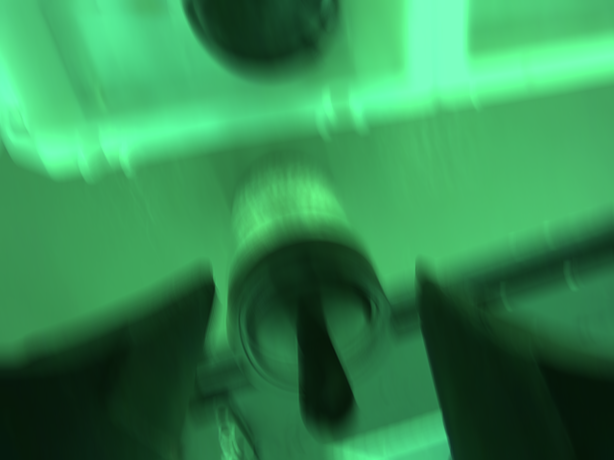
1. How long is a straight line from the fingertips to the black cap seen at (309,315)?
About 19 millimetres.
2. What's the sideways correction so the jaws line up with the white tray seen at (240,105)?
Left by 26 millimetres.
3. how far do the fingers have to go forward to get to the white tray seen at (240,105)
About 35 millimetres.
